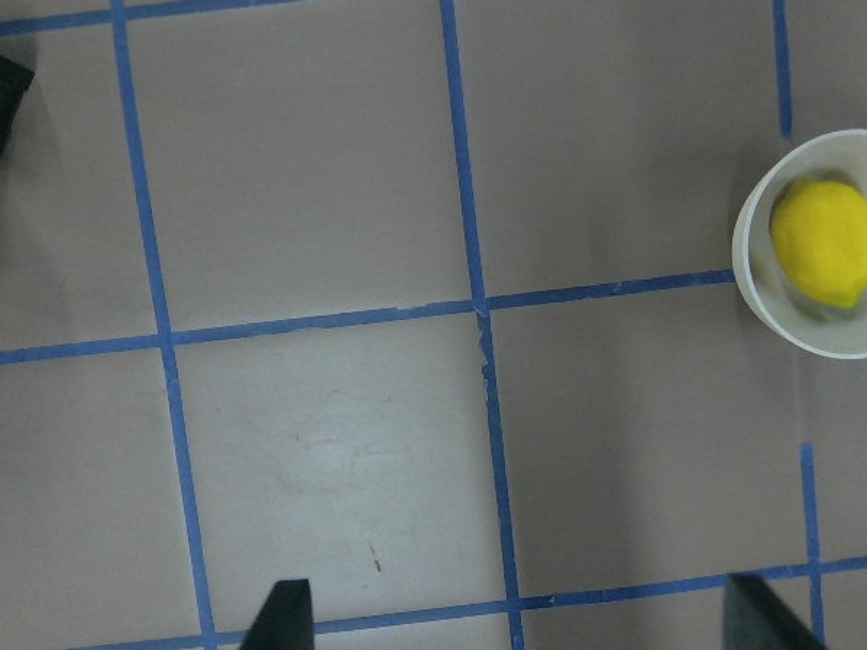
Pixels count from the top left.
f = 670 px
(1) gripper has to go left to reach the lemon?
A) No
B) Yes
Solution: A)
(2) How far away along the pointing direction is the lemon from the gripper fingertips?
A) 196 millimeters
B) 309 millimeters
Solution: B)
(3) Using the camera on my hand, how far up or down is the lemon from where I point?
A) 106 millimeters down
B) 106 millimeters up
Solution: B)
